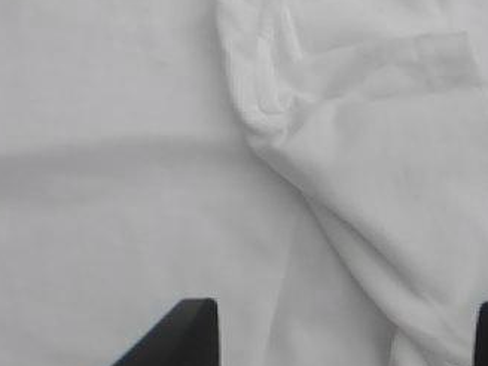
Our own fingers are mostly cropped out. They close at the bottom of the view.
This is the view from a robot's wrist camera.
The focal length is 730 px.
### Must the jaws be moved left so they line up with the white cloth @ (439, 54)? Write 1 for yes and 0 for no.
0

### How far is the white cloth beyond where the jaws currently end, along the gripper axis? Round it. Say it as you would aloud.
twenty centimetres

